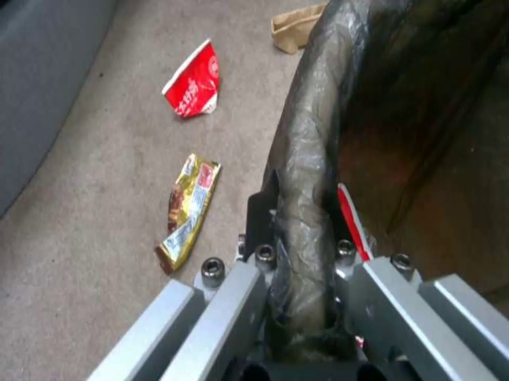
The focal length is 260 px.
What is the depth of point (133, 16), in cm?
83.6
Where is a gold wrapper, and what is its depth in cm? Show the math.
Position in the image: (188, 211)
Edges: (168, 209), (202, 221)
Span in pixels = √((202 - 168)² + (221 - 209)²) = 36 px
True span ≈ 6.4 cm
Depth = focal length × true span / span in pixels = 260 × 6.4 / 36 = 46.2 cm
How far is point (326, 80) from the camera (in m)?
0.129
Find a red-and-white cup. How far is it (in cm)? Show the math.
Position in the image: (193, 84)
Edges: (174, 112), (218, 65)
Span in pixels = √((218 - 174)² + (112 - 65)²) = 64 px
True span ≈ 15.1 cm
Depth = focal length × true span / span in pixels = 260 × 15.1 / 64 = 61.3 cm
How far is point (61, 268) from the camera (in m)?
0.427
